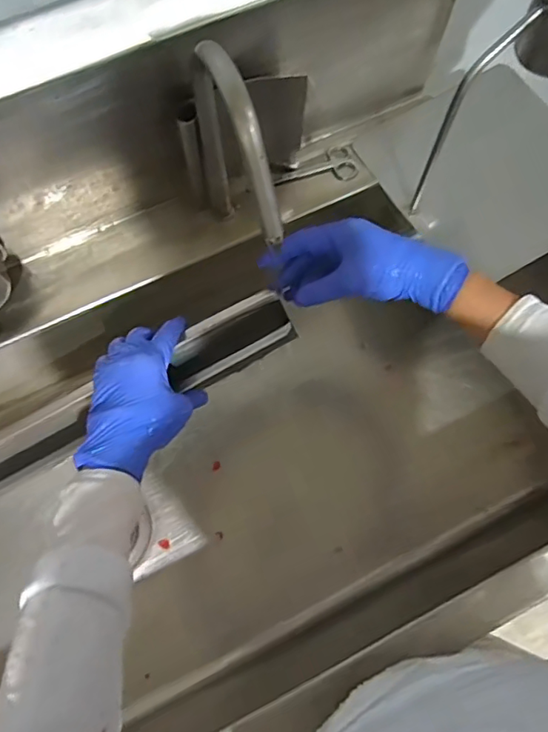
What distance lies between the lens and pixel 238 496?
1.063 m

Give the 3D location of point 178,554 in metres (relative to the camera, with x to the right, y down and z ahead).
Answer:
(-0.129, 0.251, 0.717)

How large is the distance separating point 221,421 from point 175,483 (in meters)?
0.146

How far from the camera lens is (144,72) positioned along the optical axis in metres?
0.470

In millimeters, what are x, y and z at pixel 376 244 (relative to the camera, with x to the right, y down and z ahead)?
(91, -109, 470)

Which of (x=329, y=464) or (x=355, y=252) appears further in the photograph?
(x=329, y=464)

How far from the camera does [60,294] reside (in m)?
0.603

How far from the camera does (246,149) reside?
0.385 meters

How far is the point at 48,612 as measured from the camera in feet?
1.138

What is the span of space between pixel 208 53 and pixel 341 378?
28.79 inches

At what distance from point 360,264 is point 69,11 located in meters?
0.321

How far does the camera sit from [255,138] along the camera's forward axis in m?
0.380

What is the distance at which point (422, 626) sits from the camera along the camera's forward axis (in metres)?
0.525

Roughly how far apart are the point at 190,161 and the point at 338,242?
0.191m

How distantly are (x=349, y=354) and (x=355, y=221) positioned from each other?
1.872 ft

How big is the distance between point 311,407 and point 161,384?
630mm

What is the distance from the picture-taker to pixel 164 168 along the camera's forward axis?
57.6 centimetres

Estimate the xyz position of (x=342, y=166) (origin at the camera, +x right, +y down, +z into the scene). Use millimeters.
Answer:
(85, -249, 644)

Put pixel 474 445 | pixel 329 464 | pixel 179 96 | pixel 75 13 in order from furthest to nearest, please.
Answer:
pixel 329 464, pixel 474 445, pixel 179 96, pixel 75 13

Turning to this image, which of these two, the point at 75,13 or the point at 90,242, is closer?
the point at 75,13

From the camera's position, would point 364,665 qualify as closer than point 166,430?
No

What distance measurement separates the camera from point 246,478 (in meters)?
1.068

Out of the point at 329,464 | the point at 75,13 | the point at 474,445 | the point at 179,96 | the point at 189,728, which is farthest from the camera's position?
the point at 329,464
